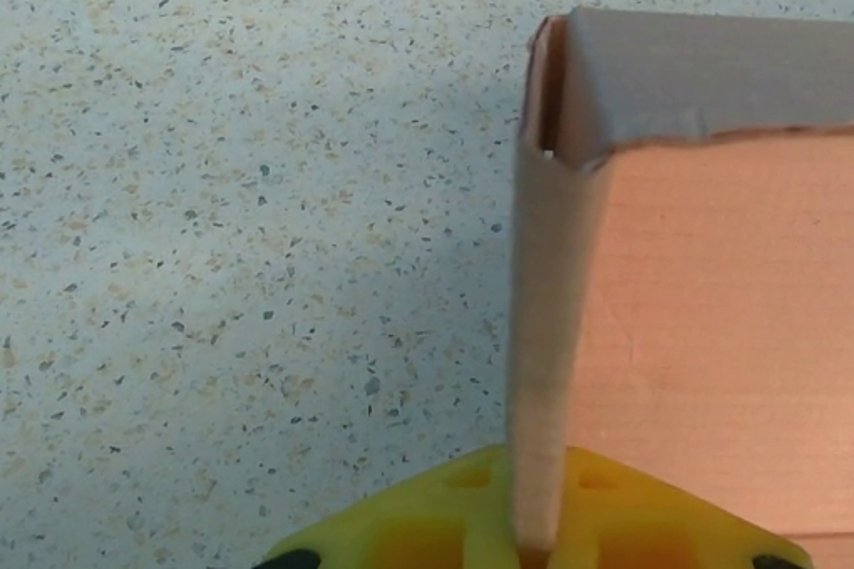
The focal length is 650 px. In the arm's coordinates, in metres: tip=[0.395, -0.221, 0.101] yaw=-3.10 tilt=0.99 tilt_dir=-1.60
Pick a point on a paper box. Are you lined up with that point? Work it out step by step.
Paper box: pixel (787, 226)
Spot straight below the gripper: (534, 482)
Error right in the image ≈ 0.034 m
Error up in the image ≈ 0.032 m
Image right, in the arm's axes = (cos(yaw), sin(yaw)) = (cos(-3.10), sin(-3.10)) = (-0.999, -0.042)
Image up, in the arm's axes = (-sin(yaw), cos(yaw)) = (0.042, -0.999)
Move = error right × image right + error up × image up = 0.034 × (-0.999, -0.042) + 0.032 × (0.042, -0.999) = (-0.033, -0.033) m
Goal = tip + move = (0.395, -0.221) + (-0.033, -0.033) = (0.362, -0.254) m
Length of the move = √((-0.033)² + (-0.033)²) = 0.047 m
Lined up (within 0.02 m)? 0.047 ≥ 0.02, so no
